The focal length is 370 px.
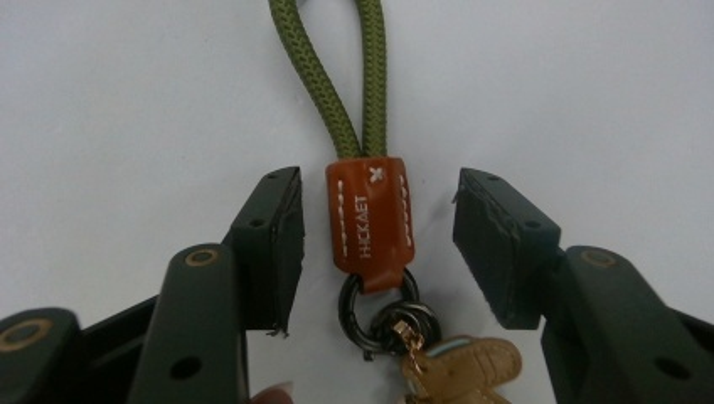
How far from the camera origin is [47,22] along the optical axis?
10.7cm

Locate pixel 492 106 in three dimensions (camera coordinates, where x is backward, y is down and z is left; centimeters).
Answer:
(-11.9, -3.1, -4.4)

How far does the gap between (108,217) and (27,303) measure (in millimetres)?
37

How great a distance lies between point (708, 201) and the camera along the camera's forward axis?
0.13 m

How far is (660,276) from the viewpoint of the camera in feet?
0.42

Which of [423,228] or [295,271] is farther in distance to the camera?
[423,228]

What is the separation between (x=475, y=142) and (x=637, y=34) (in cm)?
6.5

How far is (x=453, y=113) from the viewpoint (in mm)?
118

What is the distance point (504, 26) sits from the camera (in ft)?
0.38

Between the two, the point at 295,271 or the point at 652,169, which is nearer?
the point at 295,271

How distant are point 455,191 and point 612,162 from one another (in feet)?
0.18

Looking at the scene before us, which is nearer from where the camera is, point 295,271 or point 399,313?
point 295,271

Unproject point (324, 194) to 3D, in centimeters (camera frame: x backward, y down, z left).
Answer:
(-11.7, -0.3, 1.1)

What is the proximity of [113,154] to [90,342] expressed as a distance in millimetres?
69

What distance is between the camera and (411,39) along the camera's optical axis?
115 mm

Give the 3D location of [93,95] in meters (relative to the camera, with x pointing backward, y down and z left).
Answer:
(-0.110, -0.033, 0.080)

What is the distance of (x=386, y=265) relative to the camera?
107 mm

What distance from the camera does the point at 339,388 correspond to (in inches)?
4.81

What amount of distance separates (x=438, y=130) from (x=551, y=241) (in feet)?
0.19

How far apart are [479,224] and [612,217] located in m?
0.07

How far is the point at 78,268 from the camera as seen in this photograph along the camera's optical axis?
113 millimetres
